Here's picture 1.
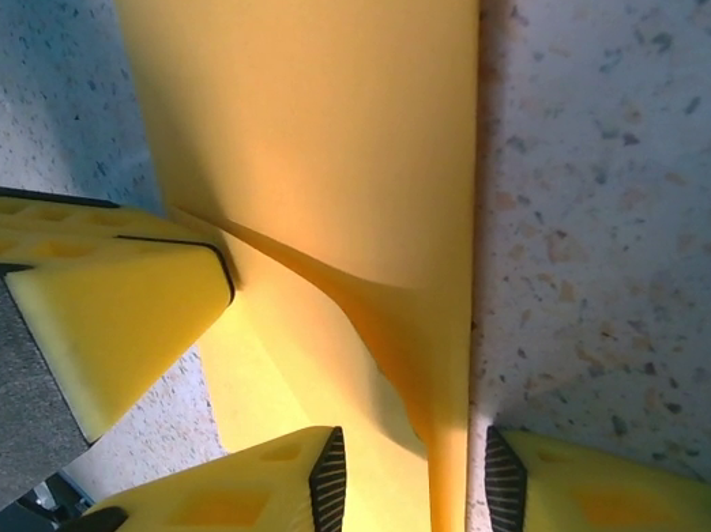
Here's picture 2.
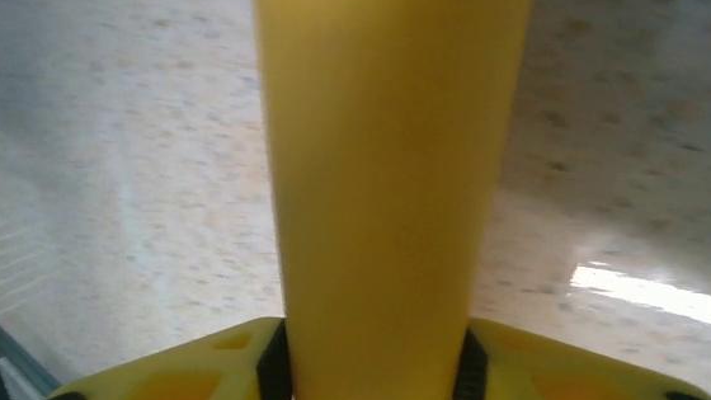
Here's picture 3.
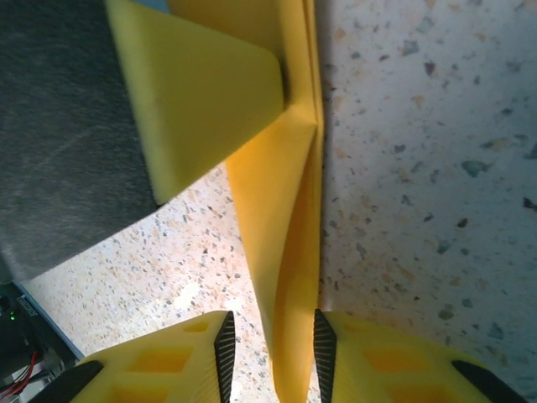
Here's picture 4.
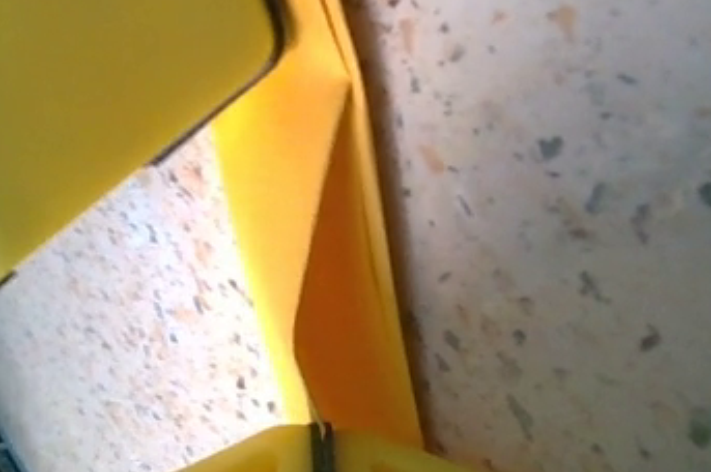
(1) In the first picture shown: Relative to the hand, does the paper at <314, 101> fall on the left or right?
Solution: Easy: left.
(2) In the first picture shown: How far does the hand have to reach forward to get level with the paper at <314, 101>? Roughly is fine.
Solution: 22 mm ahead.
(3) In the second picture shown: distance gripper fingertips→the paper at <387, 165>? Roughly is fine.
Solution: Around 47 mm to the paper at <387, 165>.
